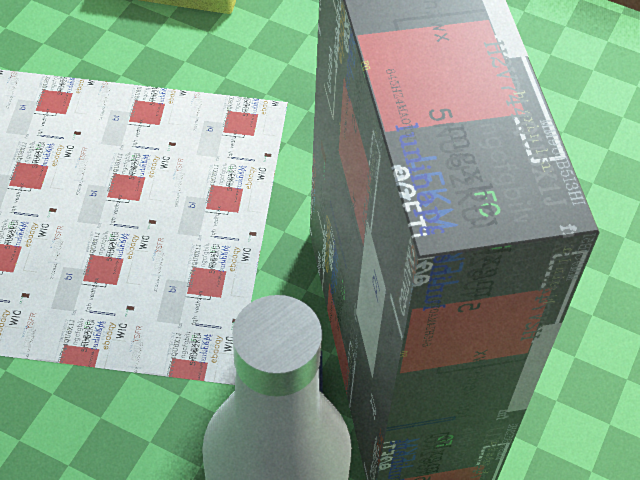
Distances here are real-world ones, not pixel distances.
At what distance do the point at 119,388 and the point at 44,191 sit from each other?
0.482 feet

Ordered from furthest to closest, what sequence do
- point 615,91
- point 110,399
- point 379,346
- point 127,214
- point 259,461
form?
point 615,91 > point 127,214 > point 110,399 > point 379,346 > point 259,461

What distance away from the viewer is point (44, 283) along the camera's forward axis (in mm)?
655

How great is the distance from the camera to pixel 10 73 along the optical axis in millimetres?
747

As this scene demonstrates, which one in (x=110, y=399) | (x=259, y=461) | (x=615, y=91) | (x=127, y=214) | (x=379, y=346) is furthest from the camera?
(x=615, y=91)

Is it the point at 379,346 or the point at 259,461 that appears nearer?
the point at 259,461

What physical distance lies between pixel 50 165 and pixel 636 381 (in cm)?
37.7

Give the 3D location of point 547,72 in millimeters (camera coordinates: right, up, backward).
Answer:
(155, 114, -763)

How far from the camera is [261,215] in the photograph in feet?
2.255

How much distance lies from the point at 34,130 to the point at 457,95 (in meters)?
0.370

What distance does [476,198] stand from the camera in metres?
0.408

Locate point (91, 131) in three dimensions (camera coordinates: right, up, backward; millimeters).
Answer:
(-147, 70, -721)

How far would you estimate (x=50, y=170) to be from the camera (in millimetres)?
702

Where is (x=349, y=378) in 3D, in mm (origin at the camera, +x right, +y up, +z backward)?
(16, -74, -600)

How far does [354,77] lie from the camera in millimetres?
463

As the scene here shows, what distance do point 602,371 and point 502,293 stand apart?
0.768 feet

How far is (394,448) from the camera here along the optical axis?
0.527 metres

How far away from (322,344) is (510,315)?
213mm

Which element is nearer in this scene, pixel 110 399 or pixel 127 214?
pixel 110 399

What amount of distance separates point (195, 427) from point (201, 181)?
167mm

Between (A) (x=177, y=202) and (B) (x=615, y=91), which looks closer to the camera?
(A) (x=177, y=202)

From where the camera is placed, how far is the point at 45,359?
0.627 metres

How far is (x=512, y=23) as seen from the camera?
459 mm
